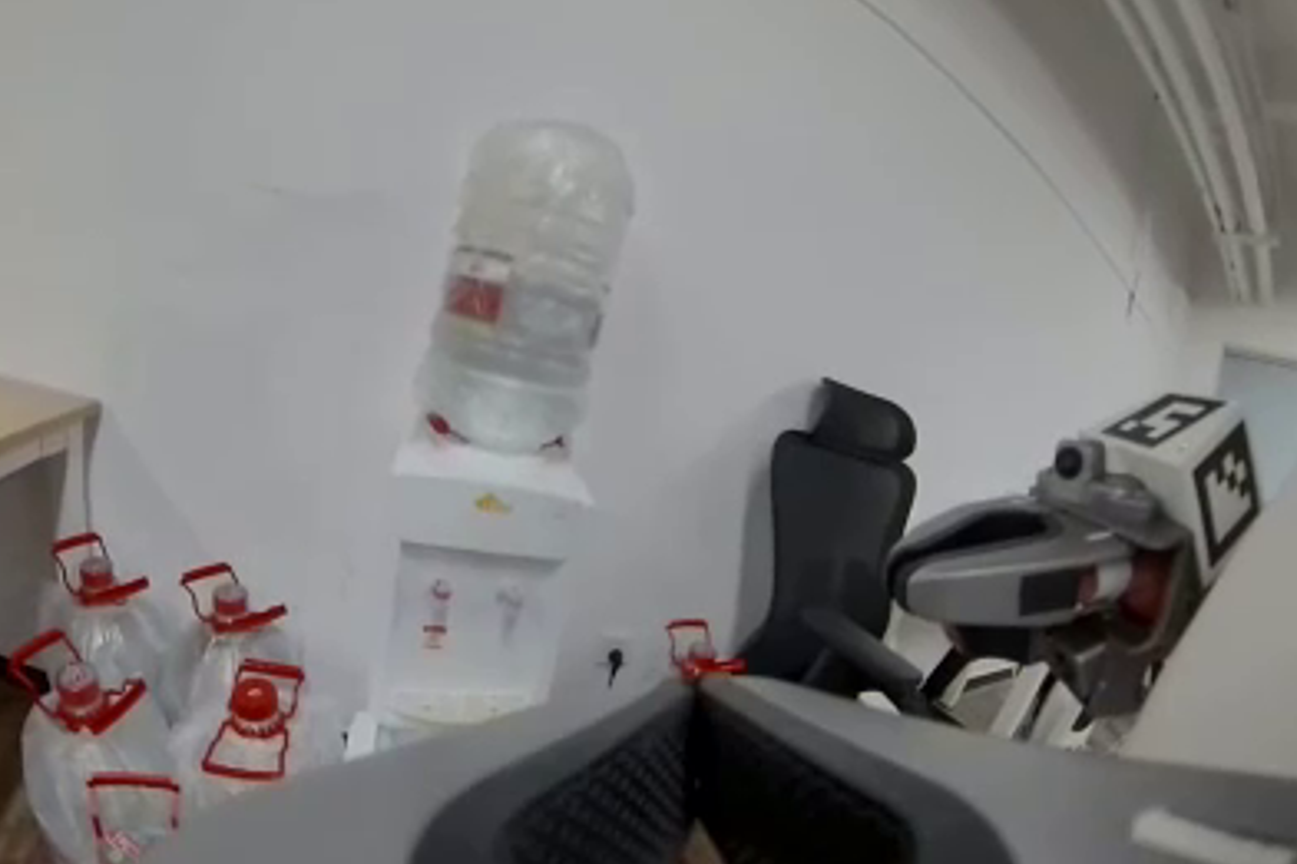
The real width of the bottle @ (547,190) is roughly 23.8 centimeters.
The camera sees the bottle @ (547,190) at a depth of 63.4 centimeters.
